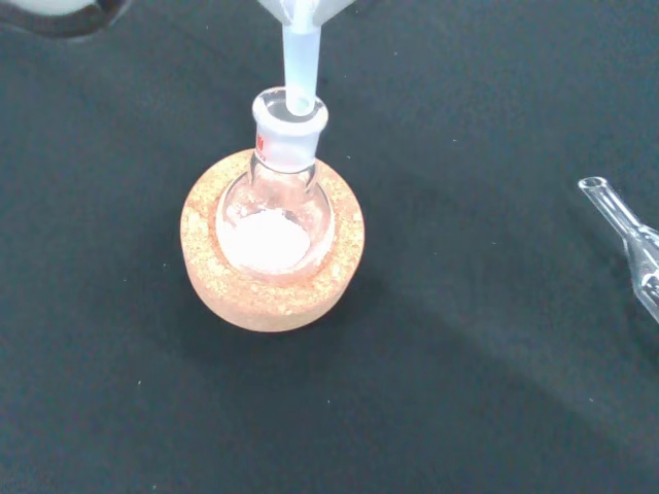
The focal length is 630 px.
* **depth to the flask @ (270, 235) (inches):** 10
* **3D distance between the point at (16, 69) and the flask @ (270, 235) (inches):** 6
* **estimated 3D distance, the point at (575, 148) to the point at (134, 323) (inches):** 10
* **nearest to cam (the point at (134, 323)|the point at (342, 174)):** point at (134, 323)
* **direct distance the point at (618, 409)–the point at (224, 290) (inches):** 8
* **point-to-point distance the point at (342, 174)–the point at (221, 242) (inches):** 3
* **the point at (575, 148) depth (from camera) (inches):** 14
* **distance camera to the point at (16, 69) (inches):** 12
